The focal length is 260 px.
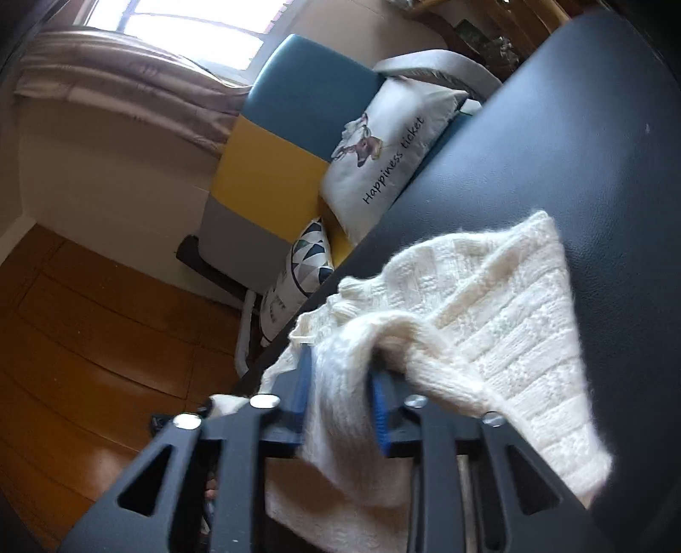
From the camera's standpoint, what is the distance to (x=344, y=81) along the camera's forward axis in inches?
26.82

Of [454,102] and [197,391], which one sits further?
[197,391]

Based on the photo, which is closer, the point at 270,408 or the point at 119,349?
the point at 270,408

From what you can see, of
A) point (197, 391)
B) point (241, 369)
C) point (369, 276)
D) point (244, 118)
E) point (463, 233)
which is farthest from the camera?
point (197, 391)

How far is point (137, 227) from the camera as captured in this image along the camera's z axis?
126.3cm

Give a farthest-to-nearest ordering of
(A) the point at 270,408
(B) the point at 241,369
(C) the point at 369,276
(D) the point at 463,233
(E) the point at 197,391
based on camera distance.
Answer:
1. (E) the point at 197,391
2. (B) the point at 241,369
3. (C) the point at 369,276
4. (D) the point at 463,233
5. (A) the point at 270,408

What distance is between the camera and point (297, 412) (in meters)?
0.08

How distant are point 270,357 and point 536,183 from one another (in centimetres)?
51.4

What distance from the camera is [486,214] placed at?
0.508ft

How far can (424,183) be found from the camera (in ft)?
0.78

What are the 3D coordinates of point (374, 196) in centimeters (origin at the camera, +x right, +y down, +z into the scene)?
(10.2, -22.9, 66.0)

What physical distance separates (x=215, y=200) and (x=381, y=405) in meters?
1.16

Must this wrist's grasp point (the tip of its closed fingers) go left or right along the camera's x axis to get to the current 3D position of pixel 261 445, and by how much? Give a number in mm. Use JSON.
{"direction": "left", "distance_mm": 22}

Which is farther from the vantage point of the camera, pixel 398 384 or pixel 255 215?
pixel 255 215

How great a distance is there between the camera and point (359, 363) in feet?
0.32

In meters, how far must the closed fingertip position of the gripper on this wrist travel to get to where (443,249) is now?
0.10

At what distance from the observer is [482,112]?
179 millimetres

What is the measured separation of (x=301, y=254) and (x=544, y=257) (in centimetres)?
83.3

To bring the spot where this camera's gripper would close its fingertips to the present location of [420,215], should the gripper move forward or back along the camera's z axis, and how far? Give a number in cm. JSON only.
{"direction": "forward", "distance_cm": 9.7}

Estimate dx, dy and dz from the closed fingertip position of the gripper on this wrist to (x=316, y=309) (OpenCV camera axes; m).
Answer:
(-0.026, -0.002, 0.222)

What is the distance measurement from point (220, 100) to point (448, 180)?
3.390ft

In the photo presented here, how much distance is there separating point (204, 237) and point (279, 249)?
16.70 inches

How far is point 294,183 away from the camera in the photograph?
3.024 feet

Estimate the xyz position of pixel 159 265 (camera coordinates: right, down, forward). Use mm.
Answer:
(-1186, -122, 1481)

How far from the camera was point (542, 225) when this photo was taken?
3.94 inches

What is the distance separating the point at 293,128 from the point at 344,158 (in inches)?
10.12

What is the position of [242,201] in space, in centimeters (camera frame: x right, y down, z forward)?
(-38.5, -33.7, 100.2)
